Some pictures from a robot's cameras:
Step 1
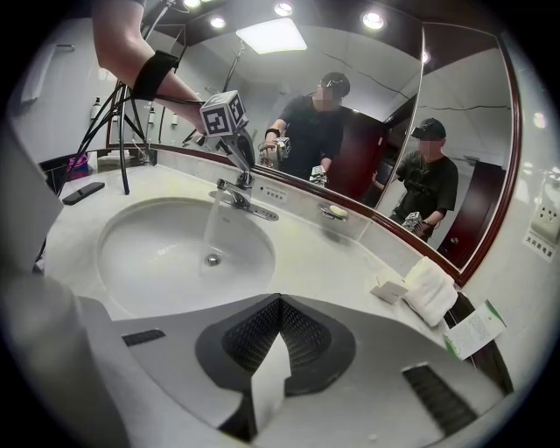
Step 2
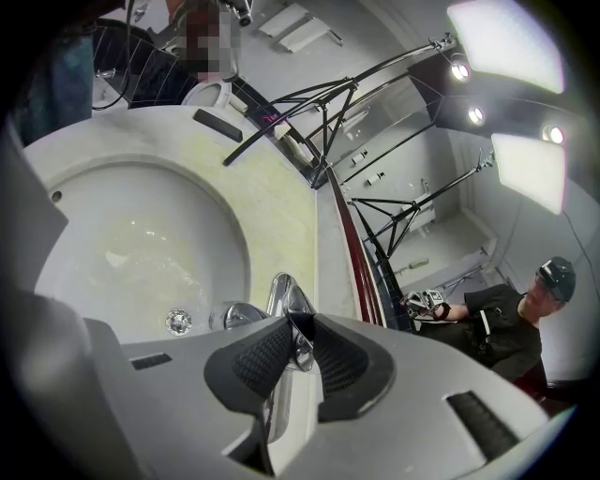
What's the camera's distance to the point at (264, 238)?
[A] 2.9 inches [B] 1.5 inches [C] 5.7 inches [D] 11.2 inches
[D]
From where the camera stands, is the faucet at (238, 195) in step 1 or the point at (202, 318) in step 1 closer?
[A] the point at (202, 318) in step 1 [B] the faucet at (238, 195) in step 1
[A]
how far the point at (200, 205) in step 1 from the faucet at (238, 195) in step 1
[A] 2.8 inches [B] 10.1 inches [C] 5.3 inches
[C]
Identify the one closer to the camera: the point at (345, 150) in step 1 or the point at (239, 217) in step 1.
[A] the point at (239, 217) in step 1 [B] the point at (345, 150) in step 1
[A]
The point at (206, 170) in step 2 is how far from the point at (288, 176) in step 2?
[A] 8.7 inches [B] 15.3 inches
[B]
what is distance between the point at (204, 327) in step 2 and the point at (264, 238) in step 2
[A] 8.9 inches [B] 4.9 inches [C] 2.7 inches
[A]
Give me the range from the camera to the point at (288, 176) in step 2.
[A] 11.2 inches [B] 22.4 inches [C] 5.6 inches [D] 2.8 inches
[B]
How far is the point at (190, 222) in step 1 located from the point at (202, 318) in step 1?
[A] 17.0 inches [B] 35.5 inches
[A]
